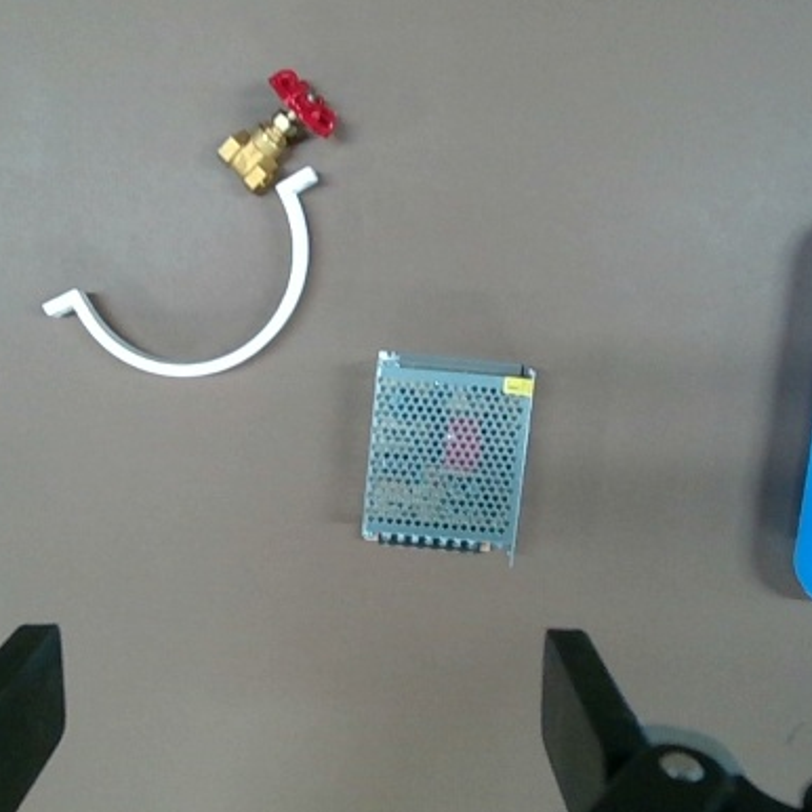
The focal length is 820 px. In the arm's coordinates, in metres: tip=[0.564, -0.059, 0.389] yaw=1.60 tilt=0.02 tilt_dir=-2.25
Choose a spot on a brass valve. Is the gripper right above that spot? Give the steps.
Brass valve: at (251, 154)
Spot straight below the gripper: (350, 413)
Offset right in the picture ~ -0.060 m
Offset up in the picture ~ 0.171 m
Picture right, in the arm's axes = (cos(yaw), sin(yaw)) = (cos(1.60), sin(1.60)) = (-0.029, 1.000)
Picture up, in the arm's axes = (-sin(yaw), cos(yaw)) = (-1.000, -0.029)
Move = offset right * picture right + offset up * picture up = -0.060 * (-0.029, 1.000) + 0.171 * (-1.000, -0.029) = (-0.169, -0.065) m
Target = tip + move = (0.564, -0.059) + (-0.169, -0.065) = (0.395, -0.124) m
Distance to move = sqrt((-0.169)**2 + (-0.065)**2) = 0.181 m
Lined up (within 0.02 m)? 0.181 >= 0.02, so no
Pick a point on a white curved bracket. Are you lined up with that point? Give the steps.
White curved bracket: at (289, 188)
Spot straight below the gripper: (350, 413)
Offset right in the picture ~ -0.036 m
Offset up in the picture ~ 0.149 m
Picture right, in the arm's axes = (cos(yaw), sin(yaw)) = (cos(1.60), sin(1.60)) = (-0.029, 1.000)
Picture up, in the arm's axes = (-sin(yaw), cos(yaw)) = (-1.000, -0.029)
Move = offset right * picture right + offset up * picture up = -0.036 * (-0.029, 1.000) + 0.149 * (-1.000, -0.029) = (-0.148, -0.040) m
Target = tip + move = (0.564, -0.059) + (-0.148, -0.040) = (0.416, -0.099) m
Distance to move = sqrt((-0.148)**2 + (-0.040)**2) = 0.153 m
Lined up (within 0.02 m)? 0.153 >= 0.02, so no
